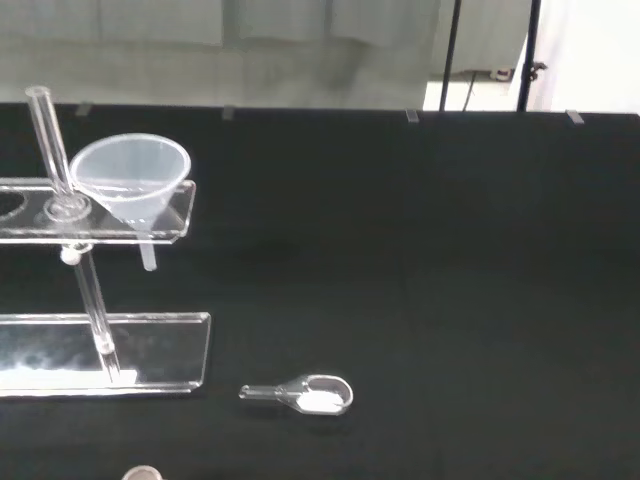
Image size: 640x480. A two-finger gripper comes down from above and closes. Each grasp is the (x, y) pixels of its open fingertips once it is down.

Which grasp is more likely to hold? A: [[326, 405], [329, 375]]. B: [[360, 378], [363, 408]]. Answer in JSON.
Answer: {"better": "A", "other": "misses"}

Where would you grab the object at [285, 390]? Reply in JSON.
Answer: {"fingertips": [[286, 375], [355, 419]]}

